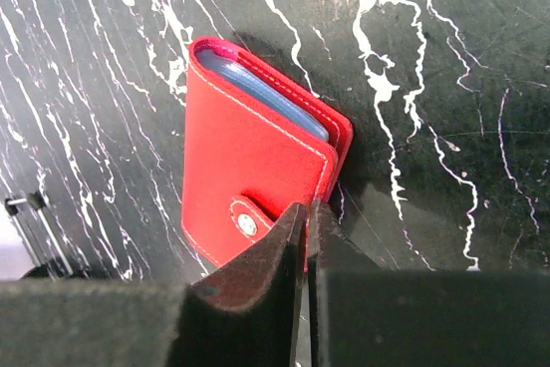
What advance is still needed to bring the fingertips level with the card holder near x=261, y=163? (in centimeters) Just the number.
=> 1.5
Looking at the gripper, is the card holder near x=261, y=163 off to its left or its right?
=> left
